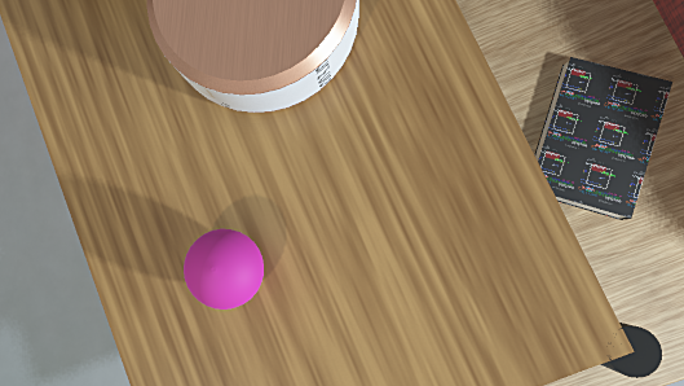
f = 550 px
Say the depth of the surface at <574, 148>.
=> 836 millimetres.
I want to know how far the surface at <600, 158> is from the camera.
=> 833 millimetres.
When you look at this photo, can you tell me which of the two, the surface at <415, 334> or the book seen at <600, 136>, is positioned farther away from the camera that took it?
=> The book seen at <600, 136>.
